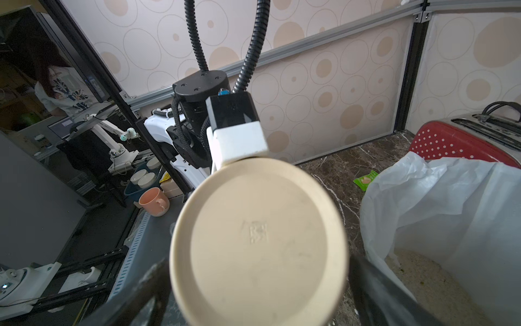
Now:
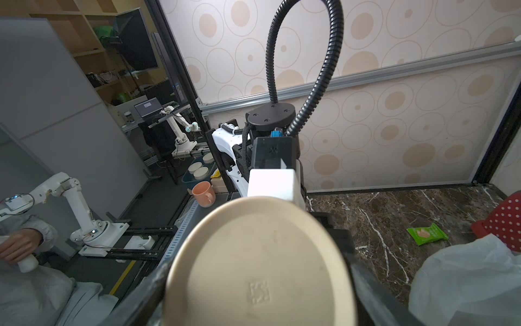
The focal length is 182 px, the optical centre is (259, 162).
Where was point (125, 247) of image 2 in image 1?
[60, 291]
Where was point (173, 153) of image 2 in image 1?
[110, 169]
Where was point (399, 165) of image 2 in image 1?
[338, 129]
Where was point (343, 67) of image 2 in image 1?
[273, 39]
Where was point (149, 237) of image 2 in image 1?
[92, 269]
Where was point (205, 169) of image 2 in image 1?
[151, 175]
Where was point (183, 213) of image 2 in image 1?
[133, 229]
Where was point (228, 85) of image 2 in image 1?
[156, 72]
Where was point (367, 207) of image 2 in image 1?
[319, 171]
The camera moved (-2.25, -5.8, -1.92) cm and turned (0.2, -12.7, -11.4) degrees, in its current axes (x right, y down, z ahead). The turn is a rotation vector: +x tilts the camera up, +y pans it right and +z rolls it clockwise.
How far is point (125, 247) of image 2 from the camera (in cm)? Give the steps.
Match in image 1: (60, 291)
Lens distortion: small, but non-square pixels can throw off triangulation
Depth ≈ 82.1 cm
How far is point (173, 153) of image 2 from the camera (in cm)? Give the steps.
Match in image 1: (110, 169)
Lens distortion: small
Without the rotation = (110, 169) rotated by (-0.2, 12.7, 11.4) degrees = (169, 147)
Parallax in y = 147 − 153 = -6 px, too small to triangulate
Depth ≈ 140.1 cm
